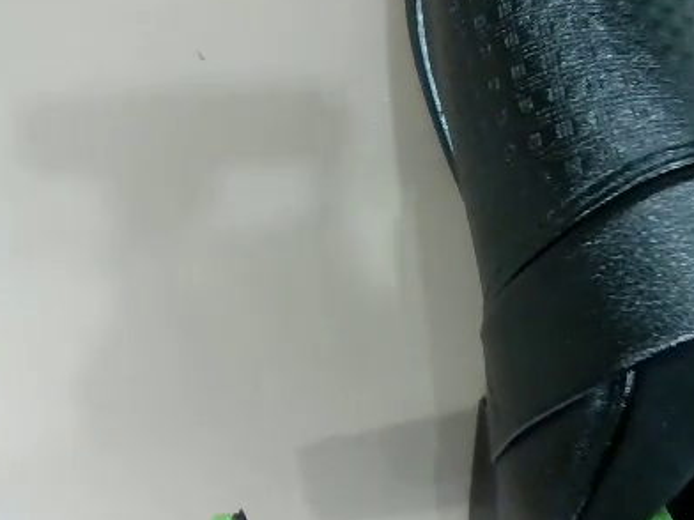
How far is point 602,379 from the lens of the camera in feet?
0.284

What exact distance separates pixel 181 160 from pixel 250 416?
69 millimetres

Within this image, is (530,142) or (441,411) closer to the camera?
(530,142)

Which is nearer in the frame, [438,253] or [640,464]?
[640,464]

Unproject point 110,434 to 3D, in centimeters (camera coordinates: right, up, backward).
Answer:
(-6.4, -4.6, -16.0)

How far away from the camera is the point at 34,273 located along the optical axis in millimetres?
148

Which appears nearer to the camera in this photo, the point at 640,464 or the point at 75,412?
the point at 640,464

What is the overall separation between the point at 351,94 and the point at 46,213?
0.079 m

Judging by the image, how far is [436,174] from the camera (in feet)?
0.516

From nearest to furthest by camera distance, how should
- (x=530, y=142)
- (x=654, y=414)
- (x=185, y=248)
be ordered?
(x=654, y=414)
(x=530, y=142)
(x=185, y=248)

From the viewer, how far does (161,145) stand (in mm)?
147

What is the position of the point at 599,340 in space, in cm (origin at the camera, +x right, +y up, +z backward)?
(3.7, -1.1, -8.8)

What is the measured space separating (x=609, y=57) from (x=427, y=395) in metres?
0.104

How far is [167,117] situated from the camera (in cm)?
14.5

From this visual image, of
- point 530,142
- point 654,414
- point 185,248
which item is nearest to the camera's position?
point 654,414

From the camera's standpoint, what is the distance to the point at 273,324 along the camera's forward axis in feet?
0.525

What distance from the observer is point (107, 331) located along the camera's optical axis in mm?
154

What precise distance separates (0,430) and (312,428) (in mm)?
88

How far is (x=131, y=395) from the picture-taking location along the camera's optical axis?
159 mm

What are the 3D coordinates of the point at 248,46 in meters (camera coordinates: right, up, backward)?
(-0.023, 0.050, -0.145)

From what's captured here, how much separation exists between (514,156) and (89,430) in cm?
12.8

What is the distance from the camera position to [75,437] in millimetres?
159

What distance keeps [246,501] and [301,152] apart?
9.7 centimetres
